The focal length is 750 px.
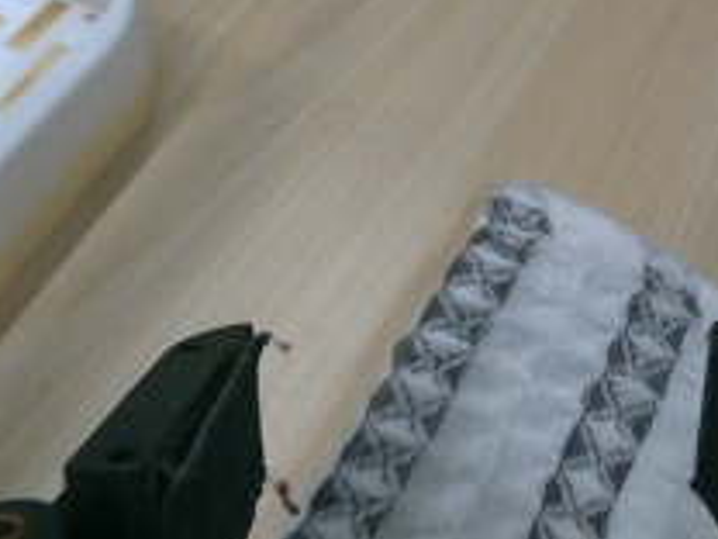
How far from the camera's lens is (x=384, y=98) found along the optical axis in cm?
18.6

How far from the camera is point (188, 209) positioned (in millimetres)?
167

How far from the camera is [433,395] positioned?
142mm

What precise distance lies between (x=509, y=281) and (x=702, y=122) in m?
0.08

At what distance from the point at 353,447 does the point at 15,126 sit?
86 mm

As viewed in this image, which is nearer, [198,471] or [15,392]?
[198,471]

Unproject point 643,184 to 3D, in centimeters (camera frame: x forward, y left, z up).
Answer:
(17.7, -6.9, 2.0)

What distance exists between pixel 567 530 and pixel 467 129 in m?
0.10

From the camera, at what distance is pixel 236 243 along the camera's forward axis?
164 mm

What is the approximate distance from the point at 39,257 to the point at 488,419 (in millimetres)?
97

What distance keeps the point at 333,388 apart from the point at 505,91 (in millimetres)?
90

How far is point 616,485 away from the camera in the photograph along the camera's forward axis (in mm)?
136

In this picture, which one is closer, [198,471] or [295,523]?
[198,471]

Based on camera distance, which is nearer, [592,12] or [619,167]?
[619,167]

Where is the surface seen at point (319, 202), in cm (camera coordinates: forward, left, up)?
(17.0, 0.8, 1.5)

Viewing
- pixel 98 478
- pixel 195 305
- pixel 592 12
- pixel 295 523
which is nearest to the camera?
pixel 98 478

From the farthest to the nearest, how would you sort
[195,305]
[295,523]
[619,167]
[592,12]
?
1. [592,12]
2. [619,167]
3. [195,305]
4. [295,523]

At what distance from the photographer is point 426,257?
0.16m

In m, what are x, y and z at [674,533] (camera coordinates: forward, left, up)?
(0.132, -0.059, -0.049)

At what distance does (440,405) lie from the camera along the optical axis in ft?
0.46

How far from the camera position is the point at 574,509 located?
0.439 ft

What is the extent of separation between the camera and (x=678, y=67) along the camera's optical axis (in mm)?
196
